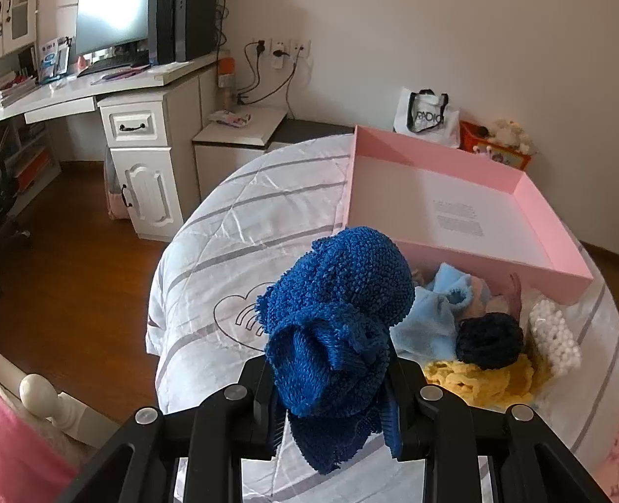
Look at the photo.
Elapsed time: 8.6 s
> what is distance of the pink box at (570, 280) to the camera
233 millimetres
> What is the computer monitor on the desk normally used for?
It is used for displaying images and text from a computer.
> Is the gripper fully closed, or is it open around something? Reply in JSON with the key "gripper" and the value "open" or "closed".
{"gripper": "open"}
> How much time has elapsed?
8.6 seconds have elapsed.
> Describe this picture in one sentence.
A black gripper holds a bunched-up blue cloth over a surface with a white striped cover, where a shallow pink box sits beside a pile of cloths, with a desk and monitor in the background.
